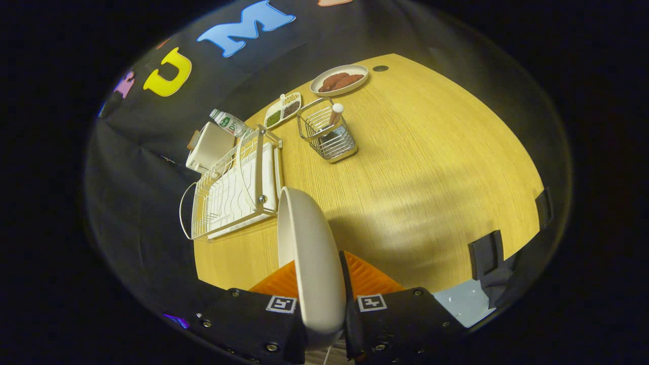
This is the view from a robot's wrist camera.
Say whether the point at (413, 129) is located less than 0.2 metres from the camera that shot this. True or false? False
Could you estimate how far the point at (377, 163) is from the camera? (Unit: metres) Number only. 0.284
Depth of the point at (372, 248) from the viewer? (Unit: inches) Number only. 9.2
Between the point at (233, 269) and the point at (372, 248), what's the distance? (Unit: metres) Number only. 0.401
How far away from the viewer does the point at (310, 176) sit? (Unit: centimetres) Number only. 34.6
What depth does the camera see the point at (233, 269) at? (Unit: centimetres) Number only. 36.7
